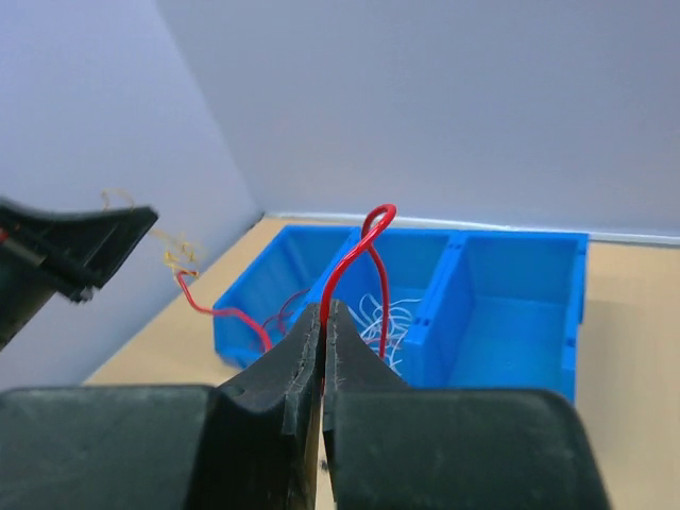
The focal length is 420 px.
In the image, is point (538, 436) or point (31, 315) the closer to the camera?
point (538, 436)

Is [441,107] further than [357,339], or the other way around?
[441,107]

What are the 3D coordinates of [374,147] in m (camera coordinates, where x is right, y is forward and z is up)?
(0.059, 0.769, 0.203)

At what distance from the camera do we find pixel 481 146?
662 mm

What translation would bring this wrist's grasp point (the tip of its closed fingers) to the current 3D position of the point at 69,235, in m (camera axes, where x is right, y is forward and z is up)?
(-0.222, 0.197, 0.038)

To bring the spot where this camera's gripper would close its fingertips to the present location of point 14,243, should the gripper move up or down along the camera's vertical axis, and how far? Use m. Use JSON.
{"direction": "up", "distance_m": 0.030}

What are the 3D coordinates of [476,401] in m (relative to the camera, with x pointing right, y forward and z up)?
(0.011, 0.033, -0.011)

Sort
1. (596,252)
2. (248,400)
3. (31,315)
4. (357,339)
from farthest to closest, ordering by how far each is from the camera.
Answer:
(596,252), (31,315), (357,339), (248,400)

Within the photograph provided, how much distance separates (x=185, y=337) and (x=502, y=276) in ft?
1.77

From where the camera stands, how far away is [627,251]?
1.955 feet

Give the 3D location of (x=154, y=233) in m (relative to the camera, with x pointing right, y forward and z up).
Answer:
(-0.385, 0.858, 0.051)

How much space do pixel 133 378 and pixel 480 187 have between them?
0.67 metres

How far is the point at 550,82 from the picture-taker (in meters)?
0.55

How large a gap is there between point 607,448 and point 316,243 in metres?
0.47

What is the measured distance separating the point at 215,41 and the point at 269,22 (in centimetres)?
15.0

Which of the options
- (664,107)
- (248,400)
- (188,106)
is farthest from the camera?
(188,106)

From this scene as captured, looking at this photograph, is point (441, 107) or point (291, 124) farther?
point (291, 124)

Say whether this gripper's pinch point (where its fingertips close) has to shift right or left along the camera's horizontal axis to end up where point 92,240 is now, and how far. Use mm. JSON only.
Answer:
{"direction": "left", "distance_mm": 209}

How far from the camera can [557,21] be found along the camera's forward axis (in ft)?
1.67

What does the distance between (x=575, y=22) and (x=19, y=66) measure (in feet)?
2.63

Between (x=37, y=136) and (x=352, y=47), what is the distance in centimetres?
53.3

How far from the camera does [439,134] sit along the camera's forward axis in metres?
0.69

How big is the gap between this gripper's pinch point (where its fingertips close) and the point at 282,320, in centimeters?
55.4

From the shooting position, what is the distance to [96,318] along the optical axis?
0.78m

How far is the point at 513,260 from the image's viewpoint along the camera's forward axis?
0.54 m

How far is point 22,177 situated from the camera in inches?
26.33

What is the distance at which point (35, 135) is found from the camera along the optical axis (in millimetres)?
676
